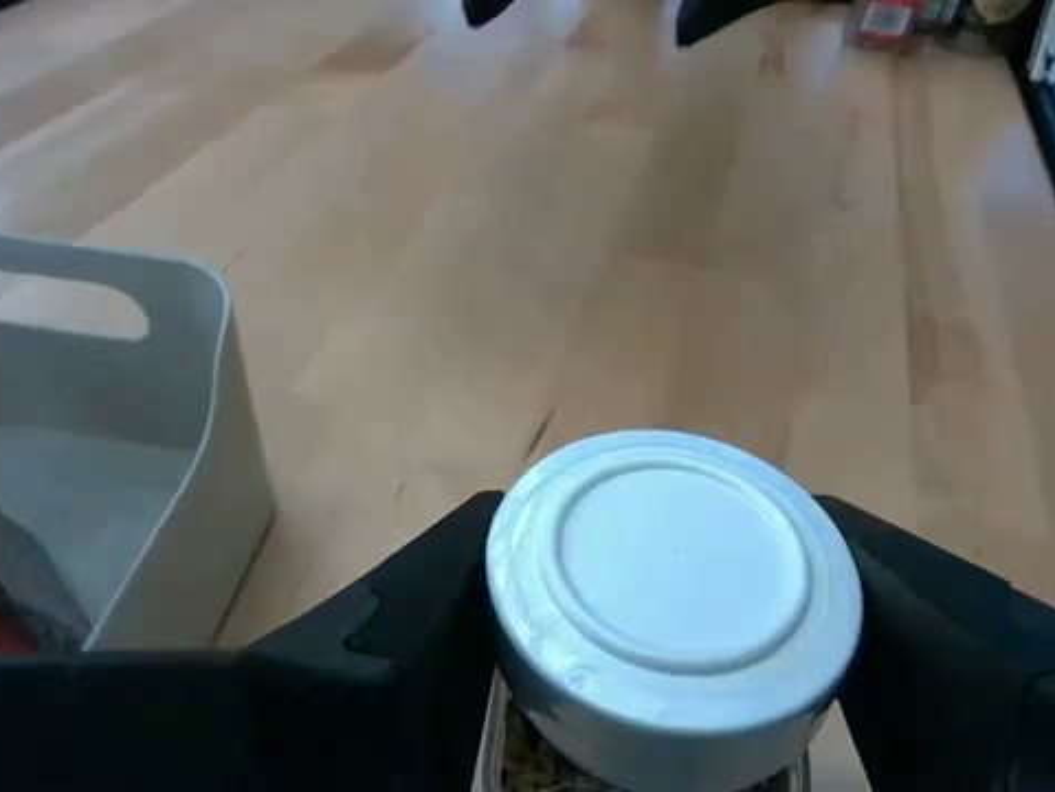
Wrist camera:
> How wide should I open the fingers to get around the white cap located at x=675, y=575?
I'd estimate 4.3 centimetres.
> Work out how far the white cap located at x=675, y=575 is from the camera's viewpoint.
The camera is 8.3 centimetres from the white cap located at x=675, y=575.
